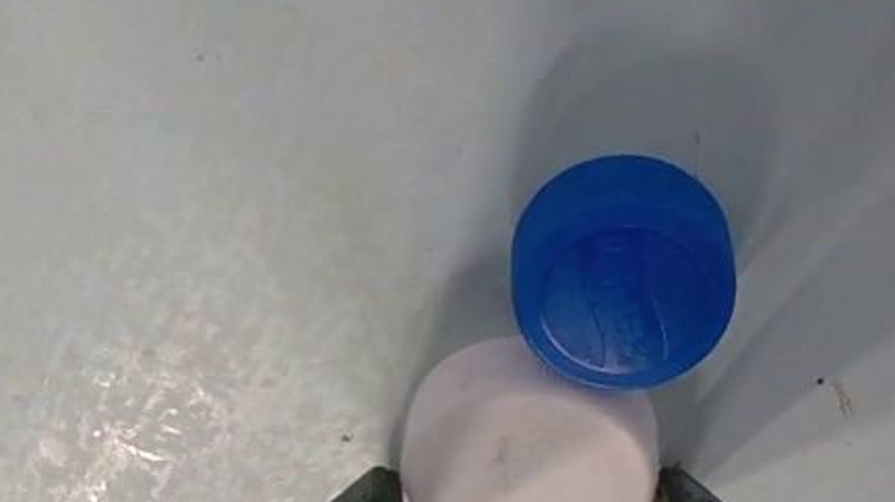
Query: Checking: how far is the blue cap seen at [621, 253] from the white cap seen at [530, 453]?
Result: Approximately 4 cm
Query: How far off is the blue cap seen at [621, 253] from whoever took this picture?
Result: Approximately 11 cm
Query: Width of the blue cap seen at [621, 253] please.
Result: Approximately 3 cm
